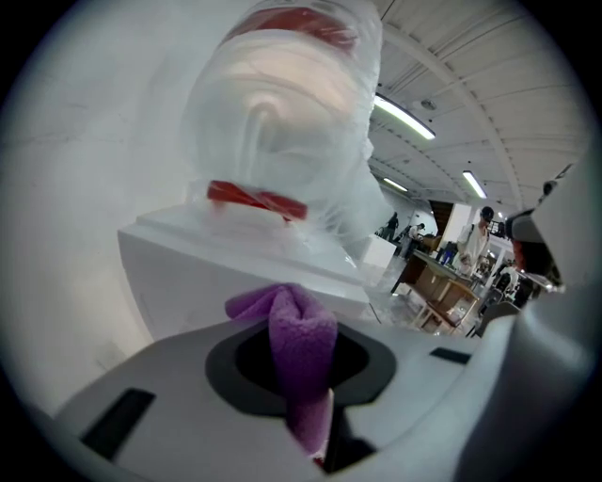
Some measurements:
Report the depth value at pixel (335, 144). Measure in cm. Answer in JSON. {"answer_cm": 13}
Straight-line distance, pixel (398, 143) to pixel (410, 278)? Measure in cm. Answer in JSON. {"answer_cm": 297}
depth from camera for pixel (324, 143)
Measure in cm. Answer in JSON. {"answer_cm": 12}
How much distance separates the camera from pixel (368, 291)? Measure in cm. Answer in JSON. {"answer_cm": 177}
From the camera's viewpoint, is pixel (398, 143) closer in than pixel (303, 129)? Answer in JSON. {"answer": false}
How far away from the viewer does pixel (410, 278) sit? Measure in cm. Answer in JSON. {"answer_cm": 181}
